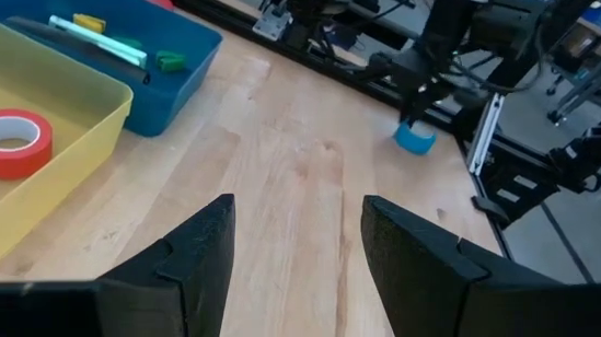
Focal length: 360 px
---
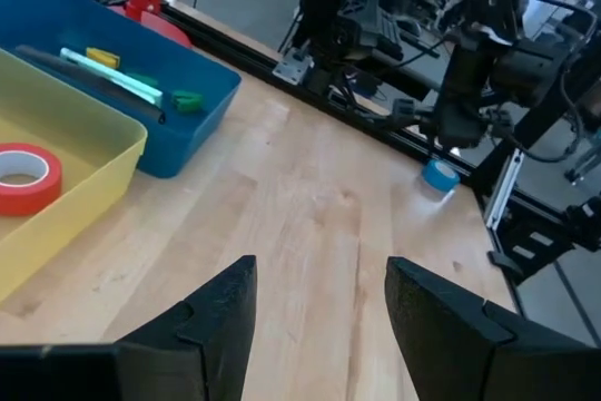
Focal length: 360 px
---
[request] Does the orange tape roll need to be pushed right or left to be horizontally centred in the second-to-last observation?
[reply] right
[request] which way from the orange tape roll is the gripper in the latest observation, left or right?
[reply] right
